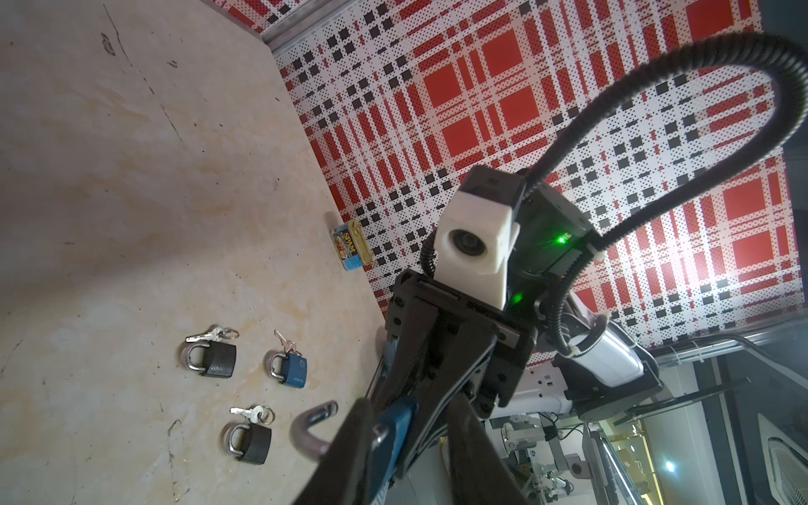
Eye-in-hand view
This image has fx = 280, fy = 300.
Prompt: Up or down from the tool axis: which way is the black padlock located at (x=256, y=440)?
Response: It's down.

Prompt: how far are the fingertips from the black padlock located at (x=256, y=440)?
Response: It measures 29.7 cm.

